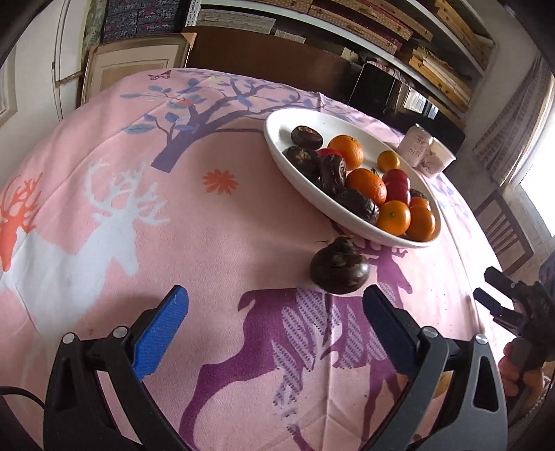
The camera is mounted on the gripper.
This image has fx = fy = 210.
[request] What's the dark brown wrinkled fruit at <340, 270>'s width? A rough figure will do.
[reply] around 3 cm
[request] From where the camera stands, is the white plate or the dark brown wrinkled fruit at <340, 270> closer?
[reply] the dark brown wrinkled fruit
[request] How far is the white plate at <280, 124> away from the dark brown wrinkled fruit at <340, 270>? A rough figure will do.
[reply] around 20 cm
